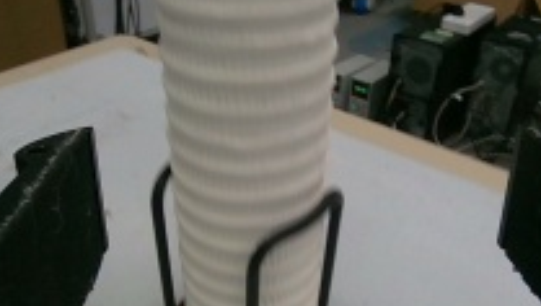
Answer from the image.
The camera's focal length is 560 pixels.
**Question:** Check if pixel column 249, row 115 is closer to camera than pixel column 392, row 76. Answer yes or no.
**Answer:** Yes

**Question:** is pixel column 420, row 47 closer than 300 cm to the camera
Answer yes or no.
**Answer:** Yes

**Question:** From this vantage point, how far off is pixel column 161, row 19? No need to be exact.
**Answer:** 23 cm

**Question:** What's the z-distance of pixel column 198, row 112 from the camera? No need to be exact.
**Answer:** 23 cm

